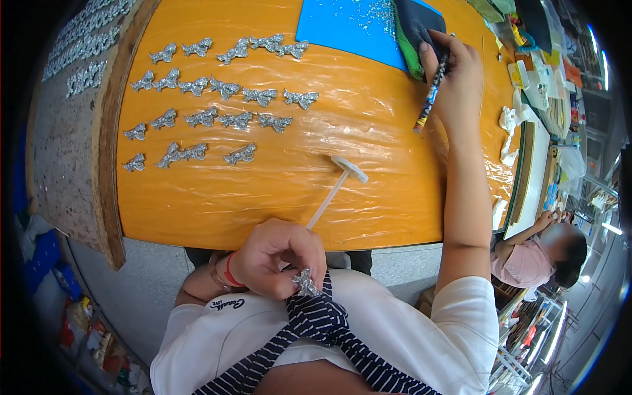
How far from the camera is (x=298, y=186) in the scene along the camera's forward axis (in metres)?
0.20

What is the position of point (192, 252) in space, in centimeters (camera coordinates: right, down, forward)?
(-32.1, 14.1, 39.8)

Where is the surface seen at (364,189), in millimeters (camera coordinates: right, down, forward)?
(45, -6, 227)

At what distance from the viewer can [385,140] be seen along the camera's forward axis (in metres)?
0.22

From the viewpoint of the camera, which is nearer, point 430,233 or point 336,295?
point 336,295

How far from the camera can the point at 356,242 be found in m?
0.25

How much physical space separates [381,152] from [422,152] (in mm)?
64

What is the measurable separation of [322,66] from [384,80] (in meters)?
0.07

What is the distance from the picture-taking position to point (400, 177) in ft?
0.78

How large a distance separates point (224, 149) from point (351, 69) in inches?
5.93

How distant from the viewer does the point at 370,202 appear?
235 millimetres

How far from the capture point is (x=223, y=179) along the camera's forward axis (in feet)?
0.59

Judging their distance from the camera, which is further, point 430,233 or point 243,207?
point 430,233

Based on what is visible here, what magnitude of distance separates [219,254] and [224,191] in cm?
9.9

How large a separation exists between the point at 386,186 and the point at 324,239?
9.7 centimetres

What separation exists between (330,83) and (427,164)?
0.527 feet

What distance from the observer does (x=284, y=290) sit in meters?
0.13

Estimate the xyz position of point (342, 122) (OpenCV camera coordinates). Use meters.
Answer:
(0.017, -0.073, 0.196)

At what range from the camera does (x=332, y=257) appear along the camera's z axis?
0.38m

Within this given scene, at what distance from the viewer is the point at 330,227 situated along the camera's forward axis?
23.0 cm

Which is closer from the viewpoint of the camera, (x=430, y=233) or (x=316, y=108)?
(x=316, y=108)
